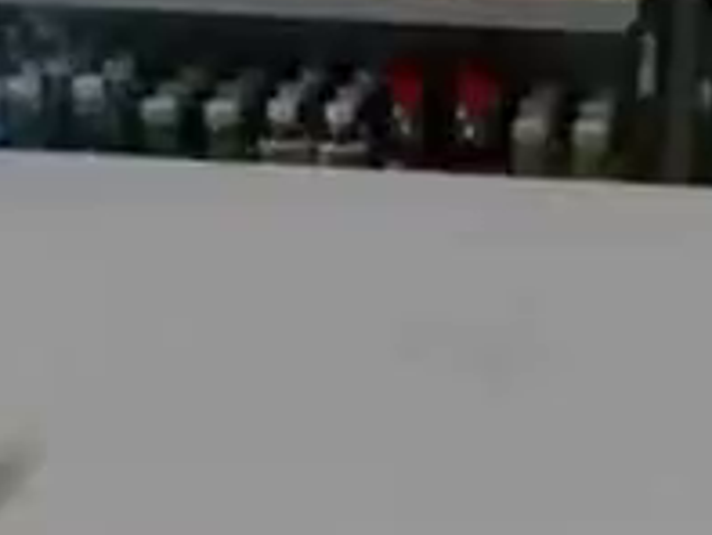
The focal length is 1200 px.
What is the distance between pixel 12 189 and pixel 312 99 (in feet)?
2.920

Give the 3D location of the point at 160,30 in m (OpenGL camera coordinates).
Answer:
(-0.233, 0.294, -1.653)

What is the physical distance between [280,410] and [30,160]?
29.3cm

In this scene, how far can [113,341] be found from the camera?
47.4cm

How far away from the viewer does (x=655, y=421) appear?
0.392 metres

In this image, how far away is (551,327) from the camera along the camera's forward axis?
18.08 inches

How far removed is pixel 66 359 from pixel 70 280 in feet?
0.230

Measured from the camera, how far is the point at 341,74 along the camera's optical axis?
5.124 feet

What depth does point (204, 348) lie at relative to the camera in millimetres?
463

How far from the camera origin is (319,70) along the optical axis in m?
1.556

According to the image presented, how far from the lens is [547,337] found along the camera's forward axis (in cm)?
45.3

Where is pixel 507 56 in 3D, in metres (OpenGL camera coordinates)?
(0.186, 0.253, -1.470)

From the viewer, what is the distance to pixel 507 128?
1.407 metres

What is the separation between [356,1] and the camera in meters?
1.338

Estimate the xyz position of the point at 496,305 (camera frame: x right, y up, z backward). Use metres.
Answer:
(0.057, -0.015, -0.482)
